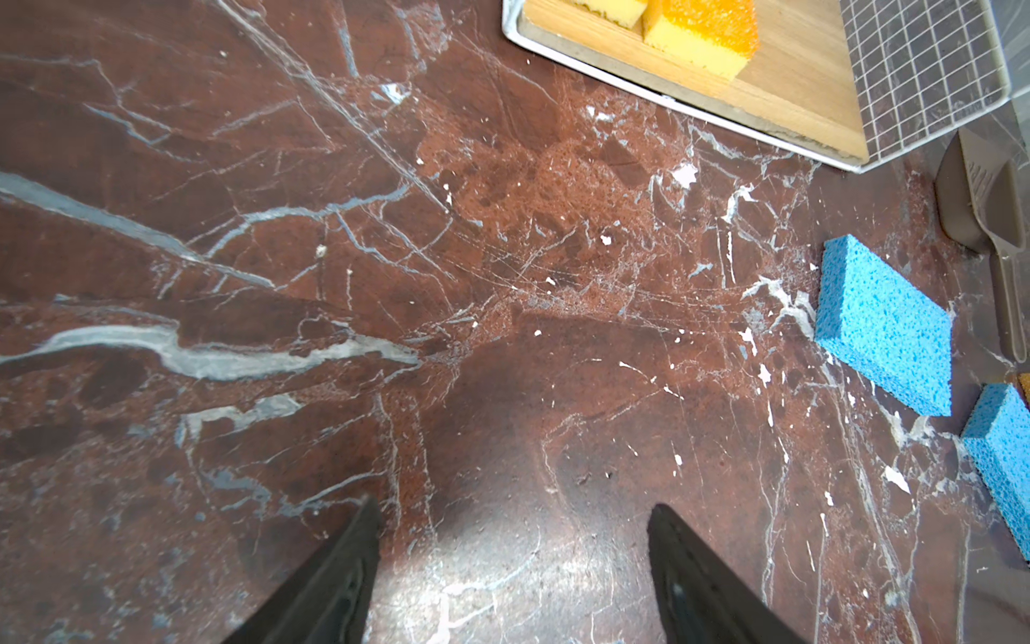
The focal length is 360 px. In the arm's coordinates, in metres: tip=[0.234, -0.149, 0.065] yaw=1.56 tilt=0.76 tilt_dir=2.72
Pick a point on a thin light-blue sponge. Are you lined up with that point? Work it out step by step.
Thin light-blue sponge: pixel (881, 325)
Going straight down, the gripper lands at: (457, 484)
Offset right in the image: about 0.286 m
Offset up in the image: about 0.077 m
Image right, in the arm's axes = (cos(yaw), sin(yaw)) = (cos(1.56), sin(1.56)) = (0.011, 1.000)
Image up, in the arm's axes = (-sin(yaw), cos(yaw)) = (-1.000, 0.011)
Move = offset right * image right + offset up * image up = 0.286 * (0.011, 1.000) + 0.077 * (-1.000, 0.011) = (-0.074, 0.287) m
Goal = tip + move = (0.234, -0.149) + (-0.074, 0.287) = (0.160, 0.138) m
Length of the move = sqrt((-0.074)^2 + 0.287^2) = 0.296 m
Lined up (within 0.02 m)? 0.296 >= 0.02, so no
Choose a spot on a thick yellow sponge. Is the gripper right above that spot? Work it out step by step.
Thick yellow sponge: pixel (706, 32)
Going straight down, the gripper lands at: (457, 484)
Offset right in the image: about 0.131 m
Offset up in the image: about 0.224 m
Image right, in the arm's axes = (cos(yaw), sin(yaw)) = (cos(1.56), sin(1.56)) = (0.011, 1.000)
Image up, in the arm's axes = (-sin(yaw), cos(yaw)) = (-1.000, 0.011)
Move = offset right * image right + offset up * image up = 0.131 * (0.011, 1.000) + 0.224 * (-1.000, 0.011) = (-0.223, 0.133) m
Goal = tip + move = (0.234, -0.149) + (-0.223, 0.133) = (0.011, -0.016) m
Length of the move = sqrt((-0.223)^2 + 0.133^2) = 0.260 m
Lined up (within 0.02 m)? 0.260 >= 0.02, so no
